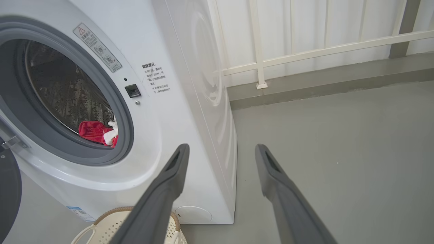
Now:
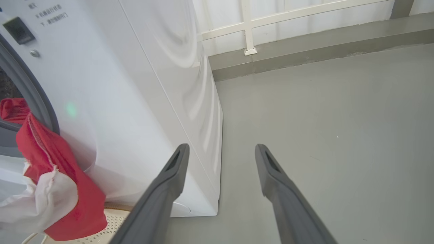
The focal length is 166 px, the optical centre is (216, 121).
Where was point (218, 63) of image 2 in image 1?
[234, 95]
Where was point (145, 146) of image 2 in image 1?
[191, 160]
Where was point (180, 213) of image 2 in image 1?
[204, 220]
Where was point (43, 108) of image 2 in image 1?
[128, 132]
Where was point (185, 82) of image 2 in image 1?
[215, 117]
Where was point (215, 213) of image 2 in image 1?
[232, 222]
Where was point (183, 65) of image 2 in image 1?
[215, 104]
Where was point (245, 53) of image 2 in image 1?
[257, 87]
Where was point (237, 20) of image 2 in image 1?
[251, 60]
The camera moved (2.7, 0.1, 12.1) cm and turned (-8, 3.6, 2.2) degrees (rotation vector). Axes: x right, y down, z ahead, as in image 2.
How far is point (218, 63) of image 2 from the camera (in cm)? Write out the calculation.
Match in image 1: (234, 95)
Lens distortion: small
Corrected for the turn = (234, 95) rotated by (8, -3.6, -2.2) degrees = (222, 70)
Shift in y = 70 - 63 = 7 px, too small to triangulate
Depth by eye ≈ 93.6 cm
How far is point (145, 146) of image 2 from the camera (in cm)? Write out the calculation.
Match in image 1: (191, 160)
Lens distortion: small
Corrected for the turn = (191, 160) rotated by (8, -3.6, -2.2) degrees = (182, 138)
Shift in x = 182 - 145 = 37 px
Pixels from centre = 182 - 216 = -34 px
Depth = (focal length × move right - pixels from centre × move ahead) / shift = (166 × 2.7 - (-34) × 12.1) / 37 = (448.2 - (-411.4)) / 37 = 859.6 / 37 = 23.2 cm
